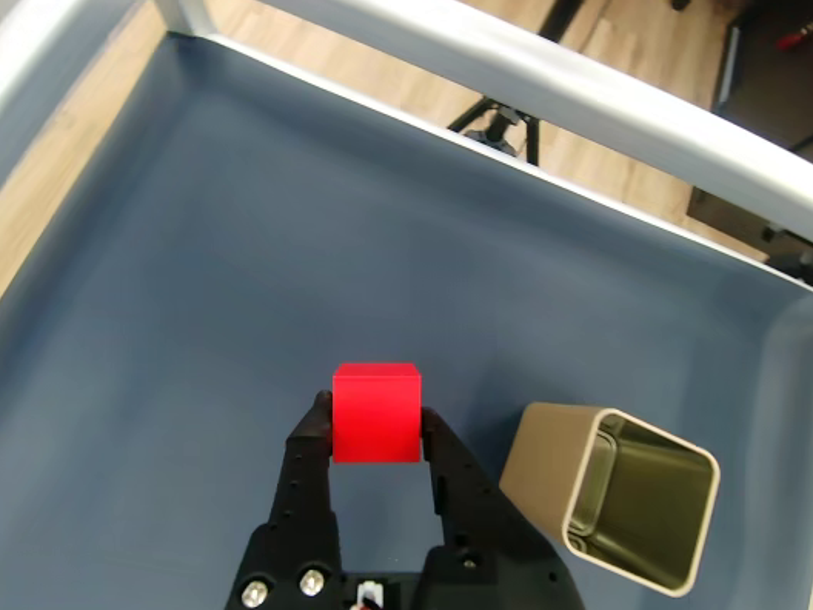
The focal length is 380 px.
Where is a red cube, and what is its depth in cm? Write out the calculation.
Pixel: (374, 396)
Endpoints: (333, 412), (419, 412)
Size in pixels = 419 − 333 = 86 px
True size ≈ 3.2 cm
Depth = focal length × true size / size in pixels = 380 × 3.2 / 86 = 14.1 cm
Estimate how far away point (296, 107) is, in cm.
31.2
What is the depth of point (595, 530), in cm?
28.7
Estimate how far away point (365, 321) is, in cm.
29.5
